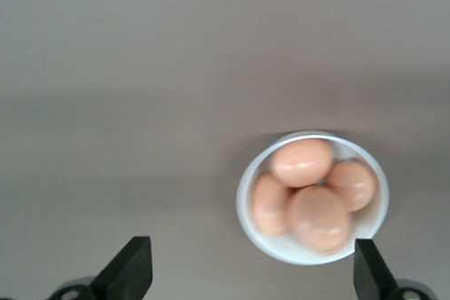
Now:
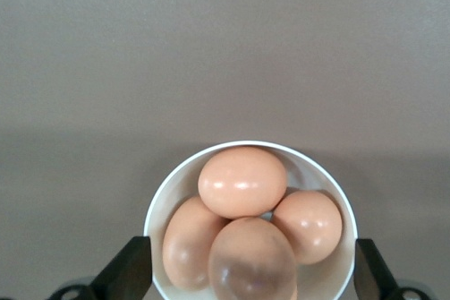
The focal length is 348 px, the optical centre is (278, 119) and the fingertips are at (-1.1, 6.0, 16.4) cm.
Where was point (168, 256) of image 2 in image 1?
[258, 215]
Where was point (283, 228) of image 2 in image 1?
[334, 190]
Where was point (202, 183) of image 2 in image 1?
[275, 167]
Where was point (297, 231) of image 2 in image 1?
[344, 191]
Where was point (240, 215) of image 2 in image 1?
[304, 185]
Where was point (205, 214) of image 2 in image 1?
[279, 186]
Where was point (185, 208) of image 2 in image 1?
[264, 183]
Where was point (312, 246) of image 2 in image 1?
[355, 200]
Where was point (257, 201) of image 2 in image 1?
[314, 174]
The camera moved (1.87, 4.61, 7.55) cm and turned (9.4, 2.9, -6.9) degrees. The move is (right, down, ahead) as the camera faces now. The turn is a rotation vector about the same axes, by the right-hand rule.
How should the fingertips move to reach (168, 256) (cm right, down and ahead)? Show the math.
Same point in image 1: (258, 215)
Lens distortion: small
With the camera's turn undone = (258, 215) rotated by (-9.4, -2.9, 6.9) degrees = (223, 276)
Parallax in x = 223 - 168 = 55 px
Pixels from centre = 223 - 278 = -55 px
Depth = (focal length × move right - pixels from centre × move ahead) / parallax = (348 × 1.87 - (-55) × 7.55) / 55 = (650.76 - (-415.25)) / 55 = 1066.01 / 55 = 19.4 cm
Right of the camera = (x - centre x) × depth / focal length = (168 - 278) × 19.4 / 348 = -6.1 cm
Down from the camera = (y - centre y) × depth / focal length = (256 - 119) × 19.4 / 348 = 7.6 cm
Offset = (right, down, depth) - fingertips = (-6.1, 7.6, 19.4) - (-1.1, 6.0, 16.4) = (-5.0, 1.6, 3.0) cm
Between the fingers? no
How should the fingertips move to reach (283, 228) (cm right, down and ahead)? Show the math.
Same point in image 1: (334, 190)
Lens distortion: small
With the camera's turn undone = (334, 190) rotated by (-9.4, -2.9, 6.9) degrees = (306, 257)
Parallax in y = 257 - 228 = 29 px
Pixels from centre = 257 - 119 = 138 px
Depth = (focal length × move down - pixels from centre × move ahead) / parallax = (348 × 4.61 - 138 × 7.55) / 29 = (1604.28 - 1041.9) / 29 = 562.38 / 29 = 19.4 cm
Right of the camera = (x - centre x) × depth / focal length = (283 - 278) × 19.4 / 348 = 0.3 cm
Down from the camera = (y - centre y) × depth / focal length = (228 - 119) × 19.4 / 348 = 6.1 cm
Offset = (right, down, depth) - fingertips = (0.3, 6.1, 19.4) - (-1.1, 6.0, 16.4) = (1.4, 0.1, 3.0) cm
Between the fingers? no
